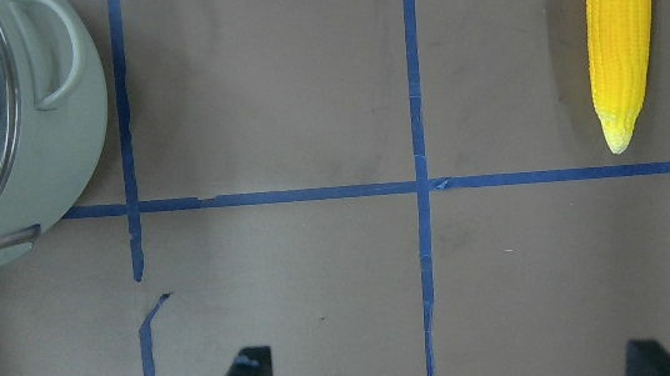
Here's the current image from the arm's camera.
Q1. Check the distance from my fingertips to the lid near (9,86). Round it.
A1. Close to 13 inches.

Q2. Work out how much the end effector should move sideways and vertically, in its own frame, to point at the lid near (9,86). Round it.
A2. You'd move 10 inches left and 3 inches up.

